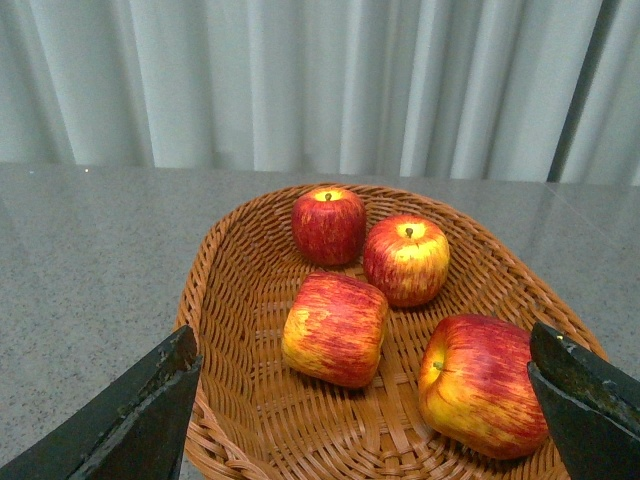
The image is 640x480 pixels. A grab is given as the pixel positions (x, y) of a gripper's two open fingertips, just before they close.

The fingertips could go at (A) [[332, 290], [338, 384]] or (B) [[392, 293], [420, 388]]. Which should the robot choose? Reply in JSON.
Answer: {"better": "A", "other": "slips"}

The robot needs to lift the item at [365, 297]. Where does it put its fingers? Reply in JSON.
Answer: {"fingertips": [[265, 331], [406, 328]]}

